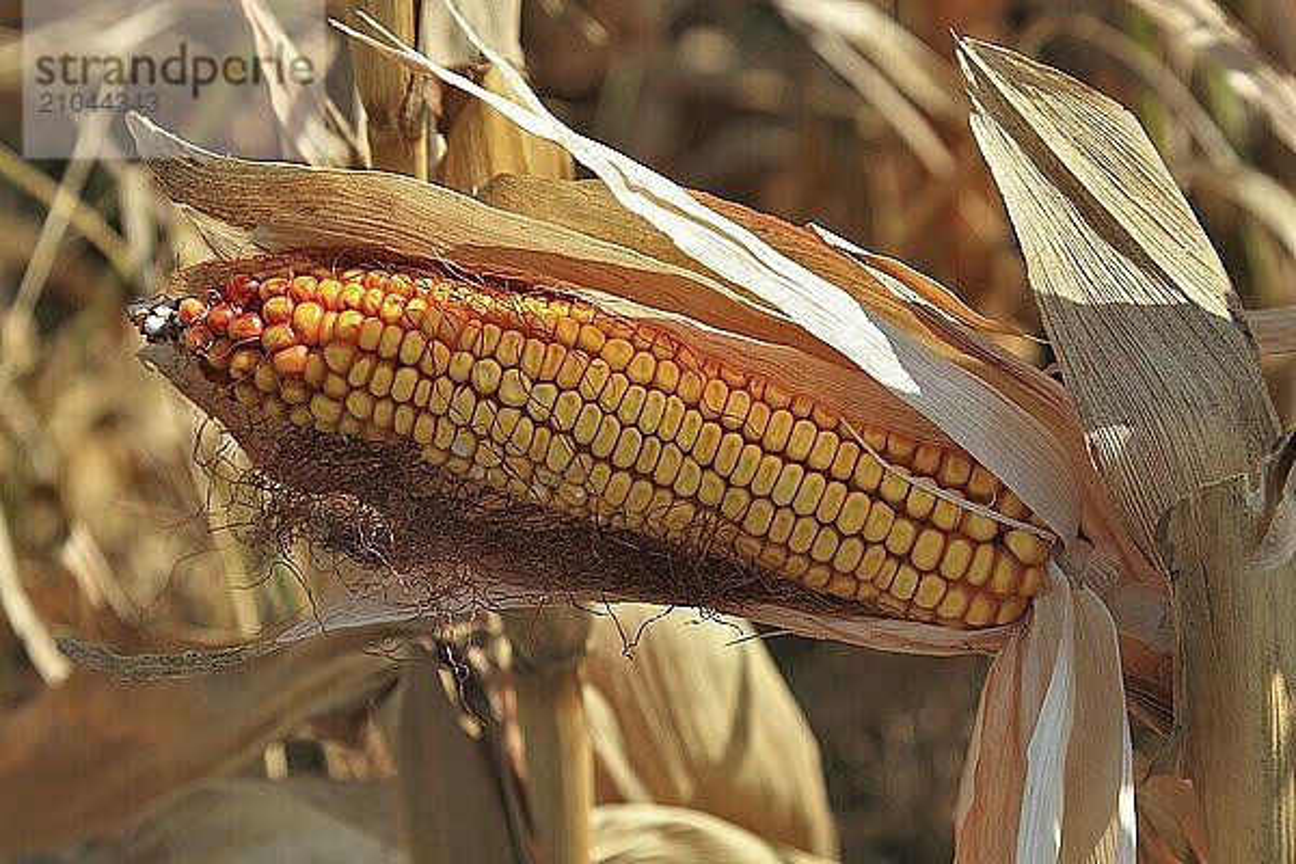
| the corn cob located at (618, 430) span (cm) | 18 |
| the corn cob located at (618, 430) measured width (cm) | 4 |
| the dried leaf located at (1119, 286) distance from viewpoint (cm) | 52 |
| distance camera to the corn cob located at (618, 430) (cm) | 51 |
